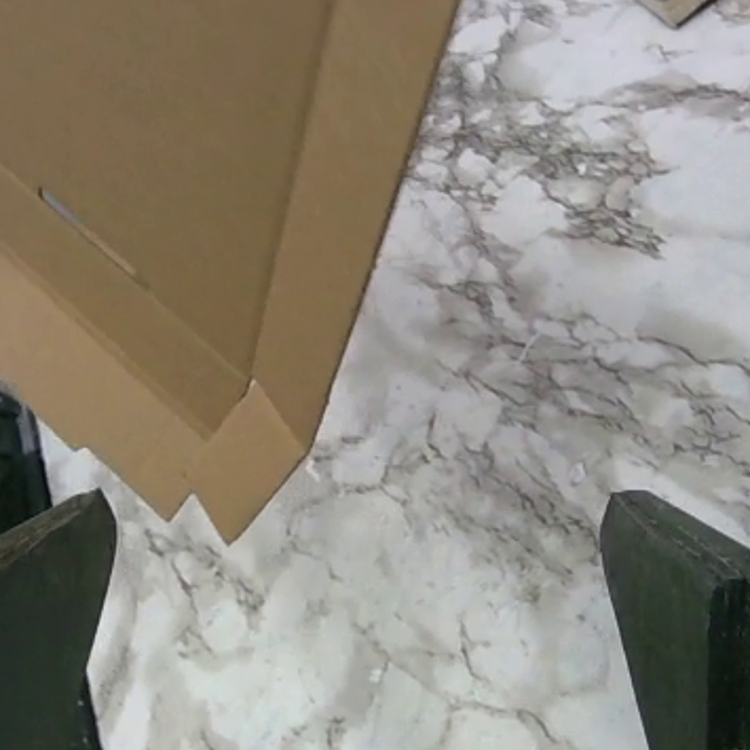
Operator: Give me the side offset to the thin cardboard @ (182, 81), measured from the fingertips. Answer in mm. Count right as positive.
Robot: -40
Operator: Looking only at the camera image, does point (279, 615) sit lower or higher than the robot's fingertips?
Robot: lower
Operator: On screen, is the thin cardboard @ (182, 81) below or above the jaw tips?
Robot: above
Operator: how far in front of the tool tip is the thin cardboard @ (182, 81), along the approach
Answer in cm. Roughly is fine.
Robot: 9
